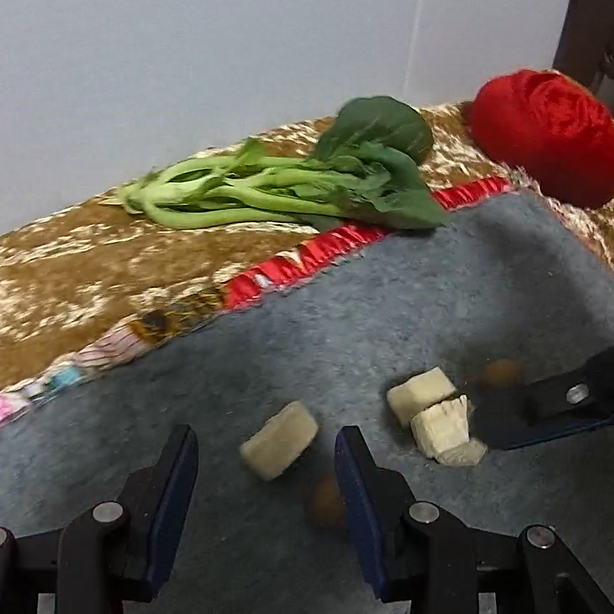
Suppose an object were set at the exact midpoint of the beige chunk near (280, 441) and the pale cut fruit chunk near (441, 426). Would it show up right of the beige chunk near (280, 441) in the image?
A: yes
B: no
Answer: A
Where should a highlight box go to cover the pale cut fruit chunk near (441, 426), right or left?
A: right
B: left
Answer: A
